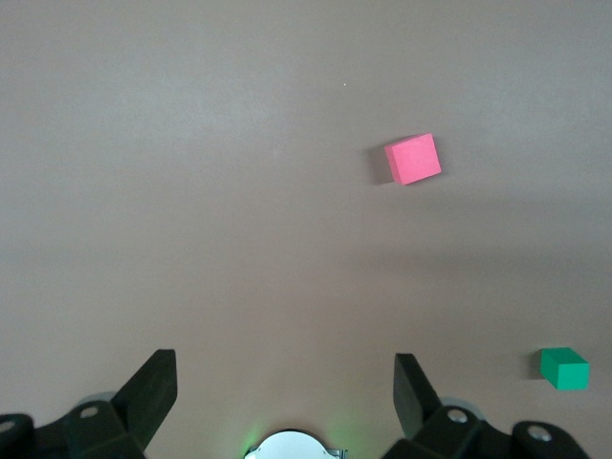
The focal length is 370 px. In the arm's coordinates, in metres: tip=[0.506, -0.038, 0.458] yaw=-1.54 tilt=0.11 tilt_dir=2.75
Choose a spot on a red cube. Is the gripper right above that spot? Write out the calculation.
Red cube: pixel (413, 158)
Going straight down, the gripper lands at: (315, 219)
Gap right in the image ≈ 0.146 m
Gap up in the image ≈ 0.096 m
Image right, in the arm's axes = (cos(yaw), sin(yaw)) = (cos(-1.54), sin(-1.54)) = (0.031, -1.000)
Image up, in the arm's axes = (-sin(yaw), cos(yaw)) = (1.000, 0.031)
Move = gap right × image right + gap up × image up = 0.146 × (0.031, -1.000) + 0.096 × (1.000, 0.031) = (0.101, -0.143) m
Goal = tip + move = (0.506, -0.038) + (0.101, -0.143) = (0.607, -0.181) m
Distance to move = √(0.101² + (-0.143)²) = 0.175 m
Lined up (within 0.02 m)? 0.175 ≥ 0.02, so no
